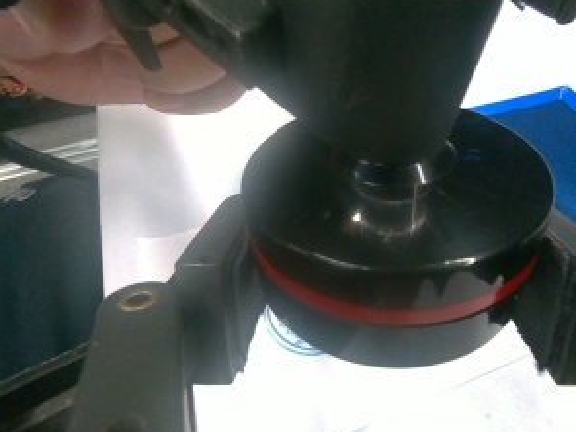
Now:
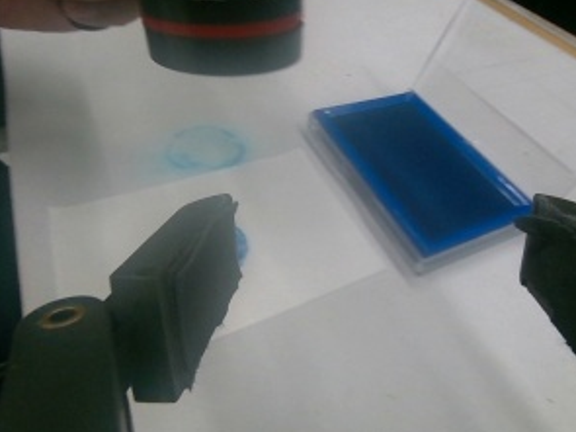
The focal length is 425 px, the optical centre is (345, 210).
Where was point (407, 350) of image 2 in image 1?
out of view
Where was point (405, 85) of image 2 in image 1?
[546, 74]
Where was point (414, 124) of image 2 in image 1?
[574, 131]
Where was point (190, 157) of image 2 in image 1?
hidden
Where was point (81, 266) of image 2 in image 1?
hidden
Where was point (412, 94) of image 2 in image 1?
[567, 89]
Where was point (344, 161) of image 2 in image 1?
hidden
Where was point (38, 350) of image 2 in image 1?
on the gripper
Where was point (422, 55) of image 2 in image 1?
[563, 35]
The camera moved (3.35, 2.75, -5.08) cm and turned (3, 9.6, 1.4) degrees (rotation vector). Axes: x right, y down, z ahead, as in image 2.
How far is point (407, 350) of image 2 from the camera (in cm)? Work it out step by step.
Same point in image 1: out of view, so can't triangulate
Depth ≈ 19.3 cm
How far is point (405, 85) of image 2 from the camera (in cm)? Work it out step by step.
Same point in image 1: (546, 74)
Lens distortion: small
Without the rotation = (546, 74) rotated by (-3, -9.6, -1.4) degrees = (460, 102)
Disparity in x = 460 - 405 = 55 px
Pixels from centre = 460 - 345 = 115 px
Depth = (focal length * move right - pixels from centre * move ahead) / disparity = (425 * 3.35 - 115 * (-5.08)) / 55 = (1423.75 - (-584.2)) / 55 = 2007.95 / 55 = 36.5 cm
